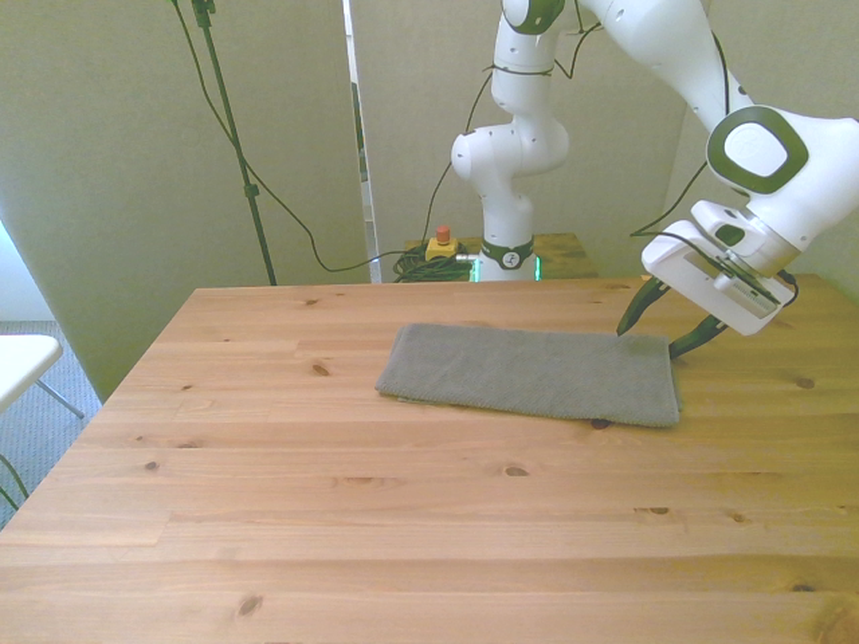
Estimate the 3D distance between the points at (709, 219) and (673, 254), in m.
0.057
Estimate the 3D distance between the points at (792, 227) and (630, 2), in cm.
34.6
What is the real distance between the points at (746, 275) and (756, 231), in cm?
6.0
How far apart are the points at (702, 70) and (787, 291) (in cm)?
32.1
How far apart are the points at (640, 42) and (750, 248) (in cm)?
30.6
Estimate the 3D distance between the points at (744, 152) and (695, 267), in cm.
14.2
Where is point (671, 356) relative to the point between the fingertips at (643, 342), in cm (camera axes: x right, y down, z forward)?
3.9, 1.9, -0.4
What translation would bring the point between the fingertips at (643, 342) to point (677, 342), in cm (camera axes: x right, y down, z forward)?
4.8, 0.0, -0.1
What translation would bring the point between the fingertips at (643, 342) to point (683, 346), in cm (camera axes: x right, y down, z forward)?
5.1, 0.5, -1.4
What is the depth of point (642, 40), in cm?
69.1
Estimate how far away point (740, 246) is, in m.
0.627
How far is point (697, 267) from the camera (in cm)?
66.6
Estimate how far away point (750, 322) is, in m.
0.705
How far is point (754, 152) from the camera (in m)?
0.606
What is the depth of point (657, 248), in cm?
66.3
